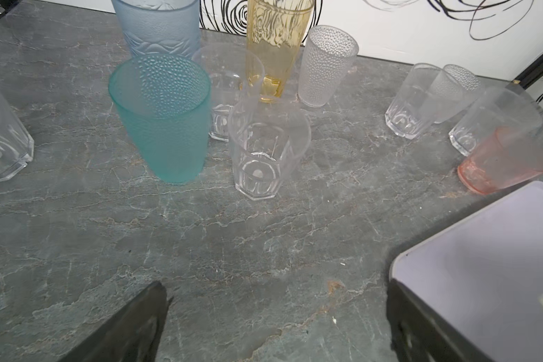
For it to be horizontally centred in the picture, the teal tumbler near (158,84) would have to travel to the right.
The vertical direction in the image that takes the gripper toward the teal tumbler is up.
